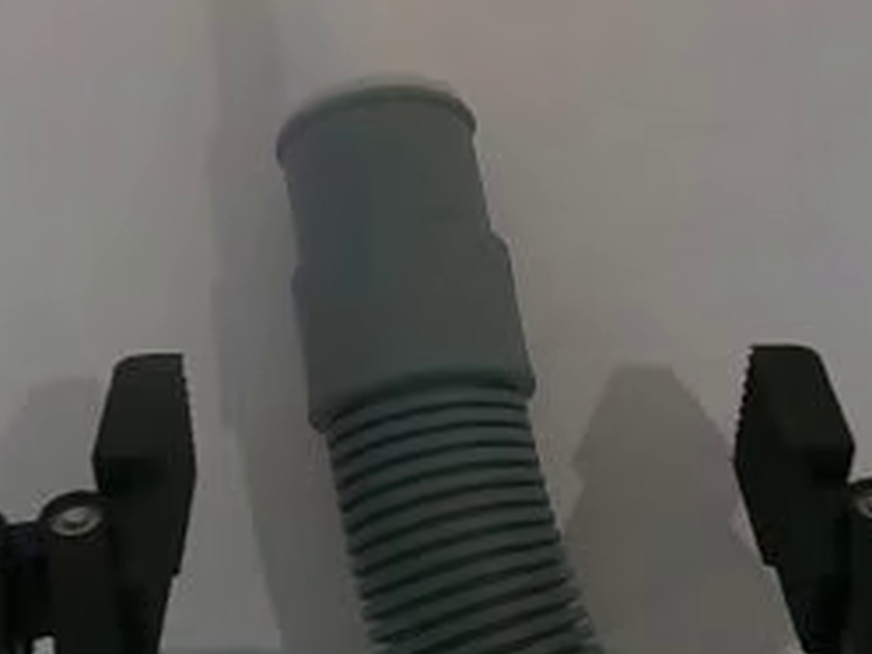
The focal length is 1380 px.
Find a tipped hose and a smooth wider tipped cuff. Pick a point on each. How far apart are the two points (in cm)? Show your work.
Tipped hose: at (439, 522), depth ≈ 15.5 cm
Smooth wider tipped cuff: at (393, 222), depth ≈ 16.1 cm
Difference across the image ≈ 3.4 cm
Depth difference = 16.1 − 15.5 = 0.6 cm
Distance = √(difference across the image² + depth difference²) = √(3.4² + 0.6²) = 3.5 cm
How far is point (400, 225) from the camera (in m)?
0.160
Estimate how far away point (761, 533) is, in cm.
15.8
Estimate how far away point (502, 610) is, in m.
0.153
